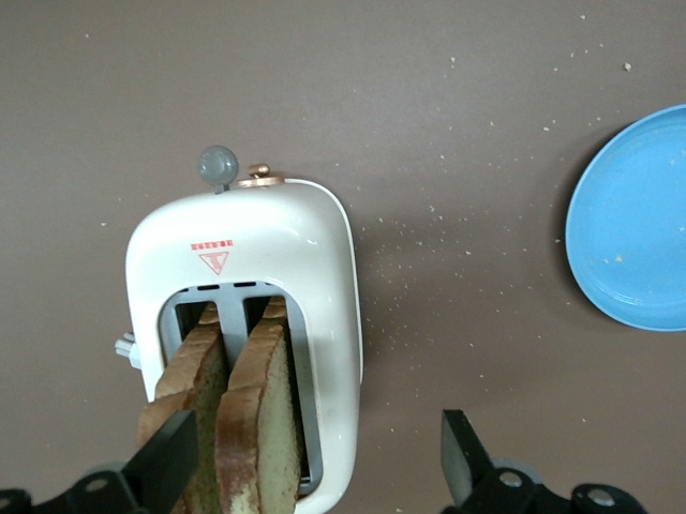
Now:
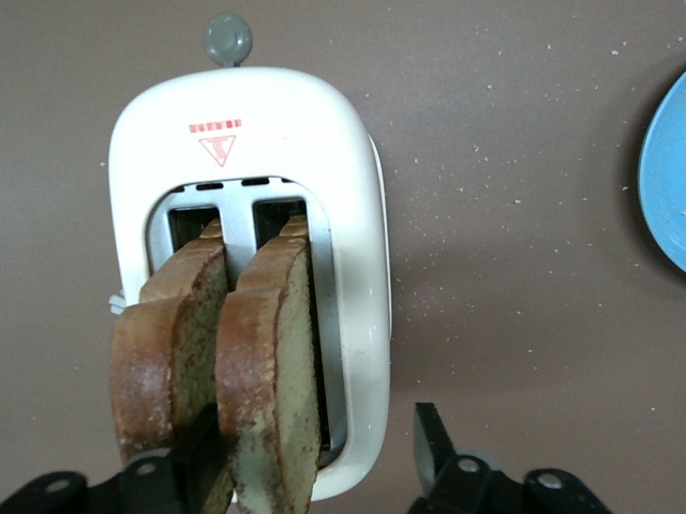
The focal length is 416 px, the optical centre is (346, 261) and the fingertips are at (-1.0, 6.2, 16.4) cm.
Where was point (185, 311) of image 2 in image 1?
[189, 403]
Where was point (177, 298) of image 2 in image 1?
[183, 393]
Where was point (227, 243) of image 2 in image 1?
[224, 333]
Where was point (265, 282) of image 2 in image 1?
[249, 379]
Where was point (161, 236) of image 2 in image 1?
[170, 324]
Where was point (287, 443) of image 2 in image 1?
[267, 497]
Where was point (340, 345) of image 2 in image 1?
[315, 405]
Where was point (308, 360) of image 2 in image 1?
[287, 420]
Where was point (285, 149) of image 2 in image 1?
[268, 262]
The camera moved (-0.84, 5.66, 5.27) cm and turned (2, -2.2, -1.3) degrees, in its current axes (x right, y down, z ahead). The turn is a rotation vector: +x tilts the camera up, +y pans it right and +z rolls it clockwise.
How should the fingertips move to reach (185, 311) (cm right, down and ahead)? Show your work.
Same point in image 1: (189, 403)
Lens distortion: small
Without the rotation = (189, 403) rotated by (-2, 2.2, 1.3) degrees = (202, 414)
Disparity in y = 414 − 311 = 103 px
Pixels from centre = 414 − 261 = 153 px
Depth = (focal length × move down − pixels from centre × move ahead) ÷ disparity = (416 × 5.66 − 153 × 5.27) ÷ 103 = (2354.56 − 806.31) ÷ 103 = 1548.25 ÷ 103 = 15.0 cm
Right of the camera = (x − centre x) × depth ÷ focal length = (185 − 346) × 15.0 ÷ 416 = -5.8 cm
Down from the camera = (y − centre y) × depth ÷ focal length = (311 − 261) × 15.0 ÷ 416 = 1.8 cm
From the fingertips = (right, down, depth) − fingertips = (-5.8, 1.8, 15.0) − (-1.0, 6.2, 16.4) = (-4.8, -4.4, -1.4) cm
Between the fingers? no
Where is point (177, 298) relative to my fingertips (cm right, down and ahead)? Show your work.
Same point in image 1: (183, 393)
Lens distortion: small
Without the rotation = (183, 393) rotated by (-2, 2.2, 1.3) degrees = (196, 404)
Disparity in y = 404 − 298 = 106 px
Pixels from centre = 404 − 261 = 143 px
Depth = (focal length × move down − pixels from centre × move ahead) ÷ disparity = (416 × 5.66 − 143 × 5.27) ÷ 106 = (2354.56 − 753.61) ÷ 106 = 1600.95 ÷ 106 = 15.1 cm
Right of the camera = (x − centre x) × depth ÷ focal length = (177 − 346) × 15.1 ÷ 416 = -6.1 cm
Down from the camera = (y − centre y) × depth ÷ focal length = (298 − 261) × 15.1 ÷ 416 = 1.3 cm
From the fingertips = (right, down, depth) − fingertips = (-6.1, 1.3, 15.1) − (-1.0, 6.2, 16.4) = (-5.1, -4.9, -1.3) cm
Between the fingers? no
